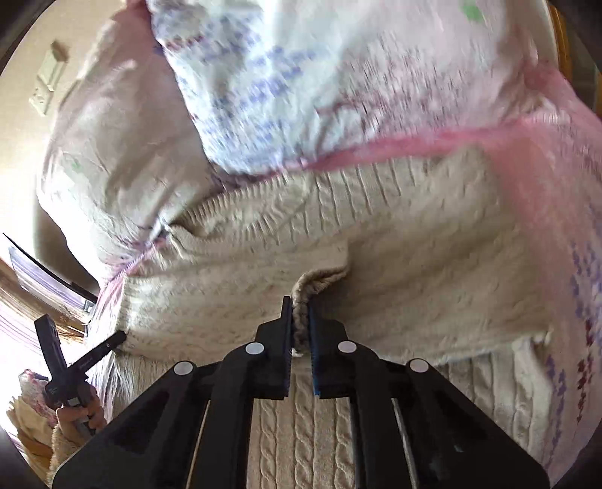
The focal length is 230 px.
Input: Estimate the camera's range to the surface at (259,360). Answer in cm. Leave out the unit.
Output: 7.4
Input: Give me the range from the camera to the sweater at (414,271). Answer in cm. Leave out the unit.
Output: 12.9
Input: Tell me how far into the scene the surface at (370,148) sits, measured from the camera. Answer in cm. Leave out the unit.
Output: 20.9
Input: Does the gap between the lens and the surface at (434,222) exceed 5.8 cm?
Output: Yes
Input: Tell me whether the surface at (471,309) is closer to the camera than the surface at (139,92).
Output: Yes
